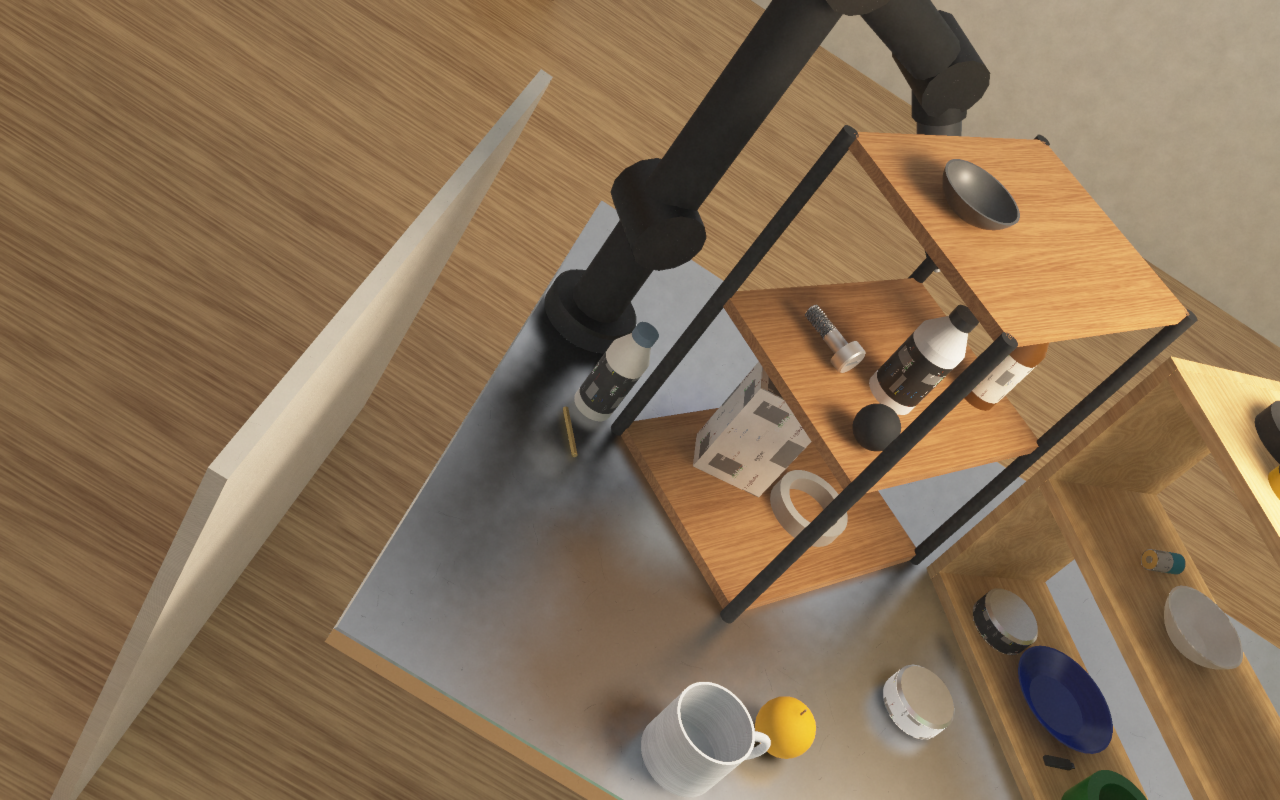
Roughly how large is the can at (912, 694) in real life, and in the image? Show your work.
Actual size ≈ 8.4 cm
Opposite edges: (896, 672), (940, 731)
Apparent size = √((940 − 896)² + (731 − 672)²) = 74 px
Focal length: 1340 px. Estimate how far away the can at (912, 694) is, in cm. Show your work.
Depth = focal length × actual size / apparent size = 1340 × 8.4 / 74 = 152.1 cm
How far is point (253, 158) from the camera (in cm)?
263.5
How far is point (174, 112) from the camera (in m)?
2.606
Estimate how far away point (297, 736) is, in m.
1.913
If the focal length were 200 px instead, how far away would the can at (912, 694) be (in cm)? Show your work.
Depth = focal length × actual size / apparent size = 200 × 8.4 / 74 = 22.7 cm
